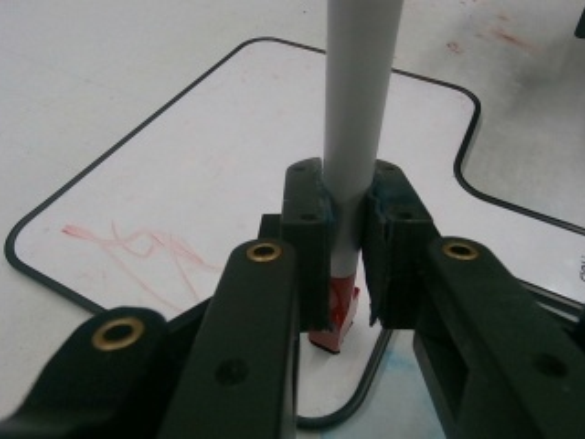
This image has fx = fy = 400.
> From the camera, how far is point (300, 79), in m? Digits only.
0.240
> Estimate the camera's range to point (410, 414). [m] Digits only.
0.124
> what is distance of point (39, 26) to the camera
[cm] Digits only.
30.2
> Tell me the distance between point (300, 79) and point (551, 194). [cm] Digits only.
15.1
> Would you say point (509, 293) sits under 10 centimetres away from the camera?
Yes
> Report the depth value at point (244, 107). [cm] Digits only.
22.5
